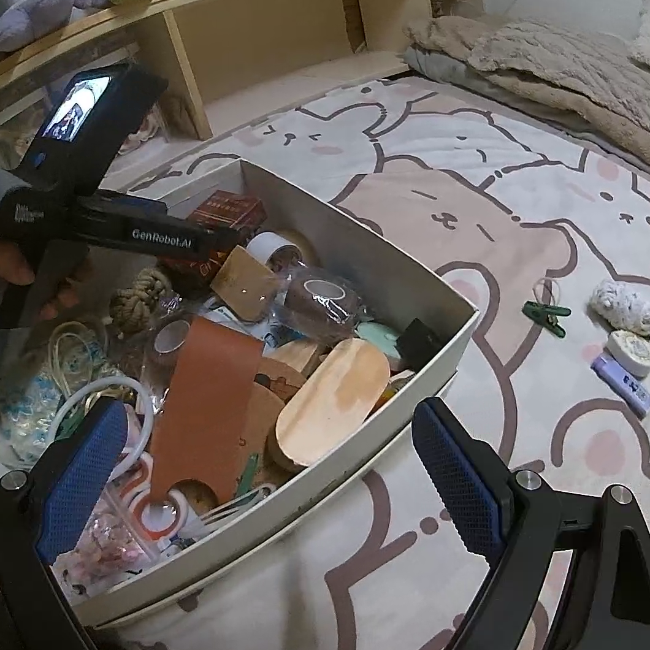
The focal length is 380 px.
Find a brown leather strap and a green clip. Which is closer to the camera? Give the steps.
Brown leather strap: at (198, 432), depth ~ 19.1 cm
Green clip: at (545, 316), depth ~ 29.2 cm
Depths: 19.1 < 29.2
Answer: brown leather strap
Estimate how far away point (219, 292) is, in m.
0.302
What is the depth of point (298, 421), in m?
0.186
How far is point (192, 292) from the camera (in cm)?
32.5
